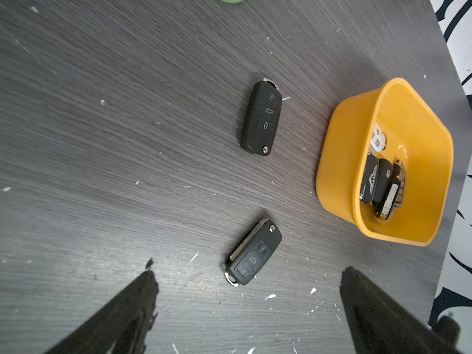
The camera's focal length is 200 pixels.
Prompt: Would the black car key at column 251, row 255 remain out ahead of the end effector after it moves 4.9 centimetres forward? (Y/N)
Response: Y

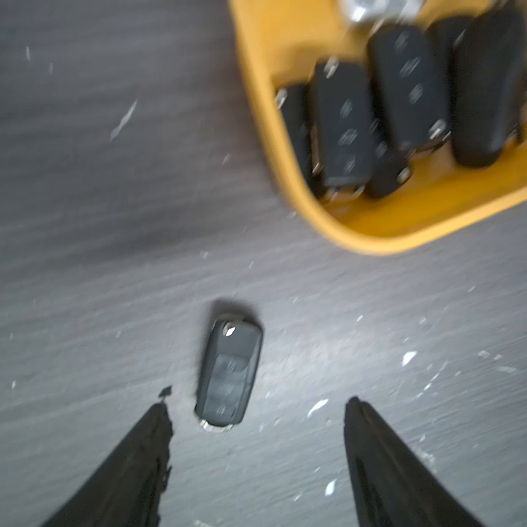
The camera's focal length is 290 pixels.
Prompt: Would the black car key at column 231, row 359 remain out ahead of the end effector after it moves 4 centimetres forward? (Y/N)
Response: Y

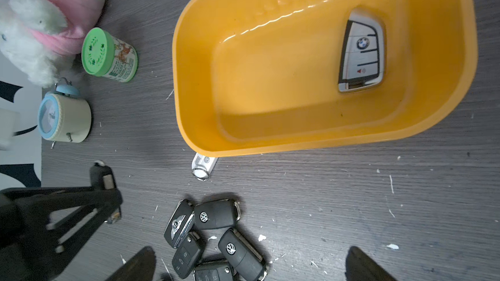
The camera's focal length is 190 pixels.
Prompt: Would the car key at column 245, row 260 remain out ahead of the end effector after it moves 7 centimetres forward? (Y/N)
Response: Y

